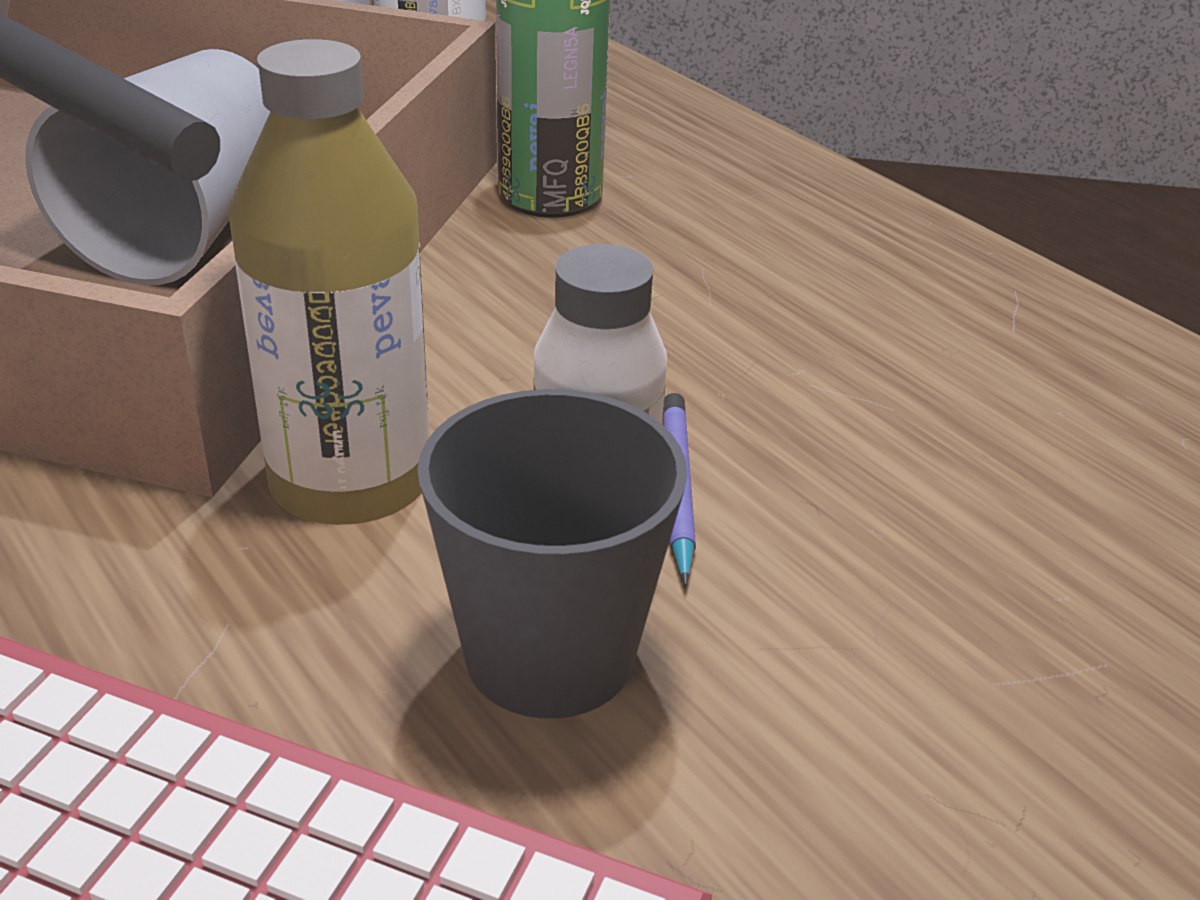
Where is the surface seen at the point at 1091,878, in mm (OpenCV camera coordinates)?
(132, 115, 355)

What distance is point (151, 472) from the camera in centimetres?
47.3

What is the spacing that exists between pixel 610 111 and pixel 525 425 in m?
0.41

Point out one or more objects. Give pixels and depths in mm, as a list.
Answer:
- cup (551, 493): 413 mm

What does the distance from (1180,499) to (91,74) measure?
426 mm

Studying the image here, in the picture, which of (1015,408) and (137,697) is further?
(1015,408)

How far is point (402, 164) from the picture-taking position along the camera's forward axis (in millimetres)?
579

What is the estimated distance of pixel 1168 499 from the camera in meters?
0.49

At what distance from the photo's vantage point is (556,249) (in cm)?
62.8

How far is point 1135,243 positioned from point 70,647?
2630mm

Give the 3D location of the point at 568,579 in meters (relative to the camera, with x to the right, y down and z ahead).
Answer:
(-0.008, 0.034, 0.348)

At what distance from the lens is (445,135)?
2.043ft

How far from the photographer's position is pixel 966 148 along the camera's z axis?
9.557 ft

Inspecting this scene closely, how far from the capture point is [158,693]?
0.38 meters

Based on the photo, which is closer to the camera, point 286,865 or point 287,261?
point 286,865

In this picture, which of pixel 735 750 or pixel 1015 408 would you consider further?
pixel 1015 408

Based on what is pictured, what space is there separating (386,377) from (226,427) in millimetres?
75

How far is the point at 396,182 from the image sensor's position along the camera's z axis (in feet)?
1.35
